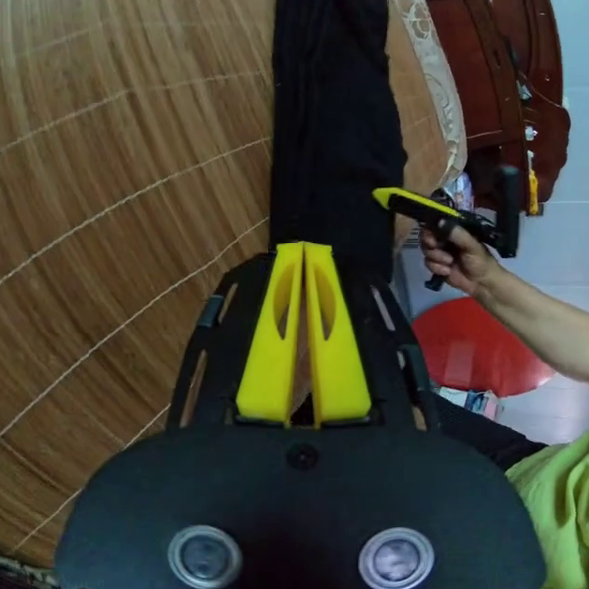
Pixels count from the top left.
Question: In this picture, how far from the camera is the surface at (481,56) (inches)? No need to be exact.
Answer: 23 inches

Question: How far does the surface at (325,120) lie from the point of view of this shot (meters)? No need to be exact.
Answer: 0.28 meters

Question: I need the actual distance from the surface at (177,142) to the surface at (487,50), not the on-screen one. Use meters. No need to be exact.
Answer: 1.22 meters

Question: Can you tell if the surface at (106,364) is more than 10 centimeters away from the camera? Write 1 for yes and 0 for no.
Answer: 1

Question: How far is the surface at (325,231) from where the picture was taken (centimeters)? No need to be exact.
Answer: 30 centimeters

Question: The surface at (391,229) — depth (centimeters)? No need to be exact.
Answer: 40 centimeters

